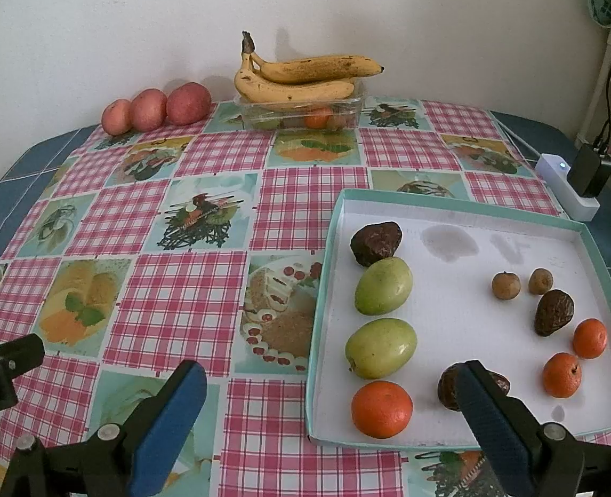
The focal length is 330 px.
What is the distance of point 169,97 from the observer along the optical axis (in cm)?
48.5

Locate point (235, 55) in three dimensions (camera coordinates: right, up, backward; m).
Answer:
(-0.131, 0.349, -0.510)

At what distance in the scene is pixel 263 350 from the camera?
0.240 meters

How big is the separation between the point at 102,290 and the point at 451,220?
14.49 inches

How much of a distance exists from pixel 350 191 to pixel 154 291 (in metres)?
0.211

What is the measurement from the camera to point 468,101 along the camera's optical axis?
1.721 feet

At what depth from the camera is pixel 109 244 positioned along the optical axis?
33.2 centimetres

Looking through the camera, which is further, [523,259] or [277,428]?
[523,259]

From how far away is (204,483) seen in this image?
17.2 centimetres

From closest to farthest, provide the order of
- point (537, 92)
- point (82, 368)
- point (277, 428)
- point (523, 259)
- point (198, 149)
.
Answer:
point (277, 428), point (82, 368), point (523, 259), point (198, 149), point (537, 92)

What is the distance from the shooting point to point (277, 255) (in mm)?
304

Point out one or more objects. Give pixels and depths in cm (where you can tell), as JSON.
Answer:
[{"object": "dark fruit", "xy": [376, 243], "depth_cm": 26.7}, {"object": "shallow tray", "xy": [472, 320], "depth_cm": 24.2}, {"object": "clear tub", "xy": [298, 112]}, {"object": "checked tablecloth", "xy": [309, 473], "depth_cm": 17.7}, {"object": "orange", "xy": [382, 409], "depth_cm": 17.5}]

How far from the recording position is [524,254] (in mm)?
285

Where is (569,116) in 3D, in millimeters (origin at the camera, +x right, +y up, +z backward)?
(554, 300, -489)

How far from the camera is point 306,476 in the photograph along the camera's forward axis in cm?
17.5

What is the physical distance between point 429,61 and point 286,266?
1.514 feet

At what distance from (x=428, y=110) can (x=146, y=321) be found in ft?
1.710

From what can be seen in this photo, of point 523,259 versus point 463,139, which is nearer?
point 523,259
